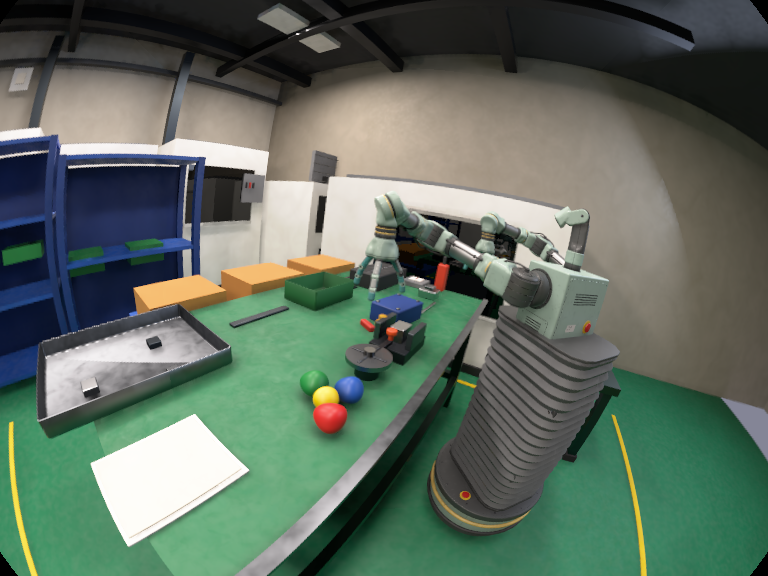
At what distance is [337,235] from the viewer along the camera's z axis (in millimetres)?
2728

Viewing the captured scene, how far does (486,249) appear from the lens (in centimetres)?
117.3

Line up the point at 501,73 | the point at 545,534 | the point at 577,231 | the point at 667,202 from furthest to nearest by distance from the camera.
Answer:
the point at 501,73, the point at 667,202, the point at 545,534, the point at 577,231

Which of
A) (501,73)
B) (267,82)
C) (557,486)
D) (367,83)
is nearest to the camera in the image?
(557,486)

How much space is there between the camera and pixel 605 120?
212.9cm

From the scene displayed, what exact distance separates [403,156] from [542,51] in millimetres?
2363

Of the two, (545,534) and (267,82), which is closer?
(545,534)

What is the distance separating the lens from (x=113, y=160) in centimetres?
119.1

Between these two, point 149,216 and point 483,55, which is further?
point 483,55

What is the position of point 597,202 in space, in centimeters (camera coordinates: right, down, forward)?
(241.5, -96.7, 243.3)

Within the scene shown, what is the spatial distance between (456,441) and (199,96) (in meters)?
5.29

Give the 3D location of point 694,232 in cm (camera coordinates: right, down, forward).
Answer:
(368.2, -65.8, 179.6)

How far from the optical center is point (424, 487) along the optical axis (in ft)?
3.83

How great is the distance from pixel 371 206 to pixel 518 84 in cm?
248.4

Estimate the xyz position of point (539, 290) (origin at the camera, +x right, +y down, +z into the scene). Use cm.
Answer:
(45.1, 0.7, 73.0)

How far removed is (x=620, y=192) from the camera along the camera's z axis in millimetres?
2259

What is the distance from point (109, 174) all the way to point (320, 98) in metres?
3.59

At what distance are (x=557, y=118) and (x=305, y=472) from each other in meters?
3.76

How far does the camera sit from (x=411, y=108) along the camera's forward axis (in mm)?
3252

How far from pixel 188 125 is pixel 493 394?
4989 millimetres

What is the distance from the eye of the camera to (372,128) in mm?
3580

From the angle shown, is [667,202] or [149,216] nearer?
[149,216]

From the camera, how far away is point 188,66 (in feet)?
7.46
